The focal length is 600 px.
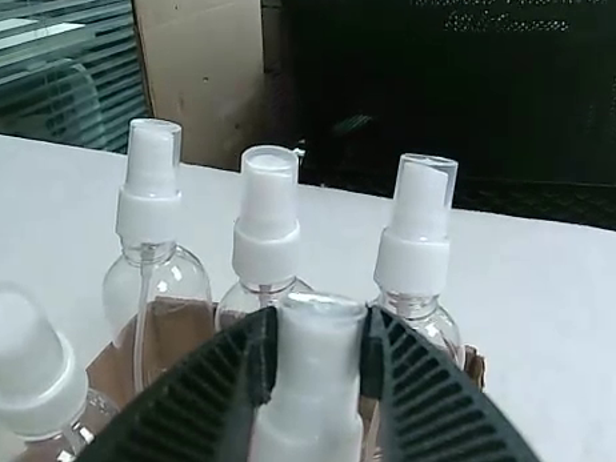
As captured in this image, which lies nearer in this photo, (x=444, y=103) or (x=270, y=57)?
(x=444, y=103)

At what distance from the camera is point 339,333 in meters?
0.131

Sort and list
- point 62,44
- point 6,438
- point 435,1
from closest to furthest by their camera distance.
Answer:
point 6,438 < point 435,1 < point 62,44

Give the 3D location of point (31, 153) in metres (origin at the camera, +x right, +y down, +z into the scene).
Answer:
(-0.257, -0.072, 0.576)

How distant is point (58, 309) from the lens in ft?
1.192

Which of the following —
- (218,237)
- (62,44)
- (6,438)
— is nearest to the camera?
(6,438)

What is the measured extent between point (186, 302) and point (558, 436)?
179 mm

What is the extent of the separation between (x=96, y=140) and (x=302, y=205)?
2.518 feet

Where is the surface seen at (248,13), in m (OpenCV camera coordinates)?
(-0.136, -0.500, 1.407)

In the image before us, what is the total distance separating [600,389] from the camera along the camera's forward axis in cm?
29.5

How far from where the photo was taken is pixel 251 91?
147.3 cm

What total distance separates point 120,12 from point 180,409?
44.17 inches

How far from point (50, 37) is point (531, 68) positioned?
2.516 feet

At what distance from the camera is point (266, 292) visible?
202mm

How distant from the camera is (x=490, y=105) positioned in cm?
62.8

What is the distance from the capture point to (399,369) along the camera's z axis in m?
0.113

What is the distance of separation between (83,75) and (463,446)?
1.100 metres

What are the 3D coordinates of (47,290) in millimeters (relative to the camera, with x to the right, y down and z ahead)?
(-161, 37, 381)

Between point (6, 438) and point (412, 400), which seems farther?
point (6, 438)

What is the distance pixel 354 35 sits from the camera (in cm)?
63.6

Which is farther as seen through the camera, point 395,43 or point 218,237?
point 395,43

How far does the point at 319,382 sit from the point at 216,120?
1.265m

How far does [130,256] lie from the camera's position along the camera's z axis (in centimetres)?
22.0
